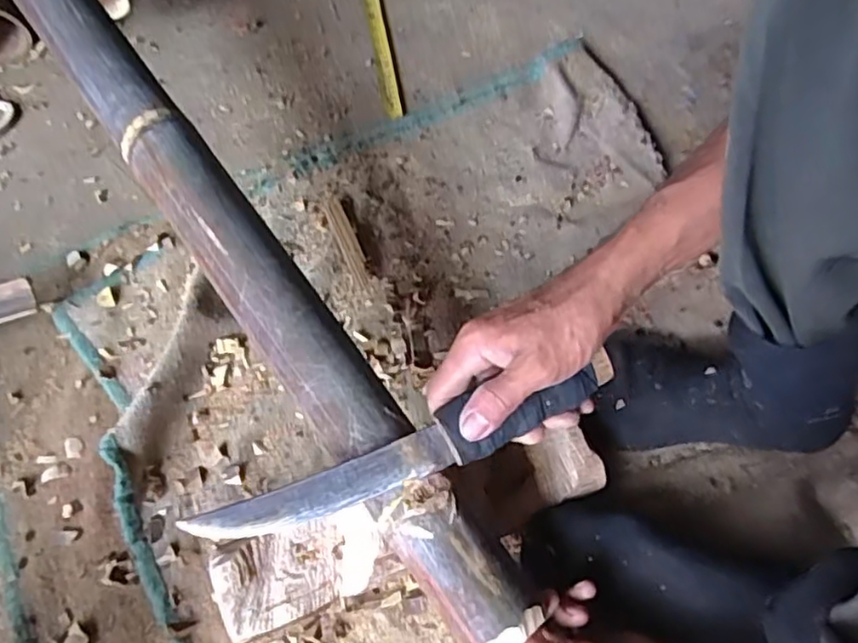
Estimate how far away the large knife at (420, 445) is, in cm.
45.3
